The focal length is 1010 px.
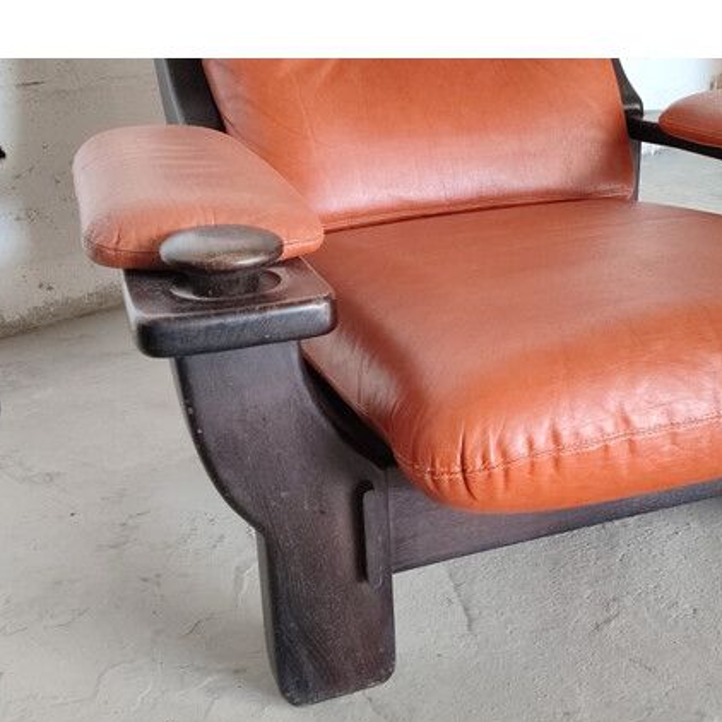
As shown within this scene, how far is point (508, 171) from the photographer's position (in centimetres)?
171

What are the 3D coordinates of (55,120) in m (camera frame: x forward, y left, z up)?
(2.50, 0.70, 0.55)

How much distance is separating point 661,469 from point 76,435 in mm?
1290

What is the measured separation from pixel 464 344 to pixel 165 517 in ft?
2.65

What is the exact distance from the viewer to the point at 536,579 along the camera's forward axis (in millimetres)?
1434

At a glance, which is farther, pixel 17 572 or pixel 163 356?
pixel 17 572

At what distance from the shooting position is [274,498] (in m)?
1.09

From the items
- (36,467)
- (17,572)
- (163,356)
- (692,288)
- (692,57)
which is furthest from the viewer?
(692,57)

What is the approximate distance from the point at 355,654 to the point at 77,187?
646mm

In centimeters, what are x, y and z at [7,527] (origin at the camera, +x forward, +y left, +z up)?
(167, 56, -27)

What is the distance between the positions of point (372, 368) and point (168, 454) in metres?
0.89

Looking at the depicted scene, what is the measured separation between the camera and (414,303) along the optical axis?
116 cm

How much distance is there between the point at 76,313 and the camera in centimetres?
268

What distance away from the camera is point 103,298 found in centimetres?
273

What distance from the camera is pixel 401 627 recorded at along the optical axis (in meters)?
1.36

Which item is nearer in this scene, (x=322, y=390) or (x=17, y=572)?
(x=322, y=390)

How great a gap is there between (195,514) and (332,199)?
551mm

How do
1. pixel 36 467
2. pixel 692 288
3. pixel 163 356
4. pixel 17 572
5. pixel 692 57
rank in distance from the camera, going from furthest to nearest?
pixel 692 57
pixel 36 467
pixel 17 572
pixel 692 288
pixel 163 356

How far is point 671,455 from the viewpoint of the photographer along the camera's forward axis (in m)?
1.01

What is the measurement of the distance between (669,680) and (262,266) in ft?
2.43

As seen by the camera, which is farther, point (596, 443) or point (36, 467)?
point (36, 467)

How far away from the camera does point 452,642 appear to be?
52.0 inches

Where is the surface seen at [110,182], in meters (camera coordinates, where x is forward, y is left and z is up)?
(1.15, 0.27, 0.19)
